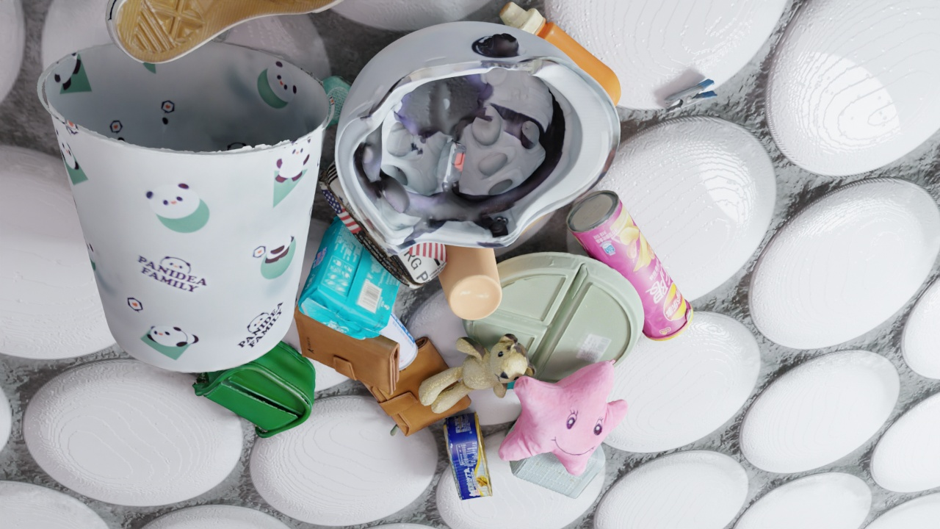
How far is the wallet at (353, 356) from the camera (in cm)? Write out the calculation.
Endpoints: (296, 328), (400, 371)
Actual size ≈ 13.5 cm
Size in the image = √((400 - 296)² + (371 - 328)²) = 113 px
Focal length ≈ 670 px
Distance from the camera = focal length × actual size / size in the image = 670 × 13.5 / 113 = 80.0 cm
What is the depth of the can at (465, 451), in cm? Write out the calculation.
Endpoints: (460, 414), (474, 498)
Actual size ≈ 12.2 cm
Size in the image = √((474 - 460)² + (498 - 414)²) = 85 px
Distance from the camera = focal length × actual size / size in the image = 670 × 12.2 / 85 = 96.2 cm
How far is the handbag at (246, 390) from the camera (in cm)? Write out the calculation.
Endpoints: (196, 395), (300, 354)
Actual size ≈ 14.1 cm
Size in the image = √((300 - 196)² + (395 - 354)²) = 112 px
Distance from the camera = focal length × actual size / size in the image = 670 × 14.1 / 112 = 84.3 cm
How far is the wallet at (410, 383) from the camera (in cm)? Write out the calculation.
Endpoints: (416, 339), (463, 410)
Actual size ≈ 11.5 cm
Size in the image = √((463 - 416)² + (410 - 339)²) = 85 px
Distance from the camera = focal length × actual size / size in the image = 670 × 11.5 / 85 = 90.6 cm
